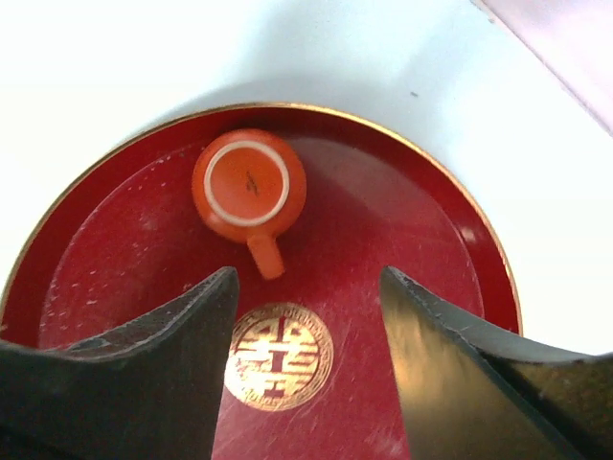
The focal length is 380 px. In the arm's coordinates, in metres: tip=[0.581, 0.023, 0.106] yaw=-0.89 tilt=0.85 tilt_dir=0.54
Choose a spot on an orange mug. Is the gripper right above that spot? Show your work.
Orange mug: at (247, 179)
Spot straight below the gripper: (289, 253)
Gap right in the image ≈ -0.024 m
Gap up in the image ≈ 0.040 m
Image right, in the arm's axes = (cos(yaw), sin(yaw)) = (cos(-0.89), sin(-0.89)) = (0.629, -0.777)
Image up, in the arm's axes = (-sin(yaw), cos(yaw)) = (0.777, 0.629)
Move = gap right × image right + gap up × image up = -0.024 × (0.629, -0.777) + 0.040 × (0.777, 0.629) = (0.016, 0.044) m
Goal = tip + move = (0.581, 0.023) + (0.016, 0.044) = (0.597, 0.067) m
Distance to move = √(0.016² + 0.044²) = 0.047 m
Lined up (within 0.02 m)? 0.047 ≥ 0.02, so no
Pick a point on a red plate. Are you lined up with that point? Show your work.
Red plate: at (124, 243)
Spot straight below the gripper: (289, 253)
Gap right in the image ≈ -0.096 m
Gap up in the image ≈ 0.007 m
Image right, in the arm's axes = (cos(yaw), sin(yaw)) = (cos(-0.89), sin(-0.89)) = (0.629, -0.777)
Image up, in the arm's axes = (-sin(yaw), cos(yaw)) = (0.777, 0.629)
Move = gap right × image right + gap up × image up = -0.096 × (0.629, -0.777) + 0.007 × (0.777, 0.629) = (-0.055, 0.079) m
Goal = tip + move = (0.581, 0.023) + (-0.055, 0.079) = (0.526, 0.102) m
Distance to move = √((-0.055)² + 0.079²) = 0.096 m
Lined up (within 0.02 m)? 0.096 ≥ 0.02, so no
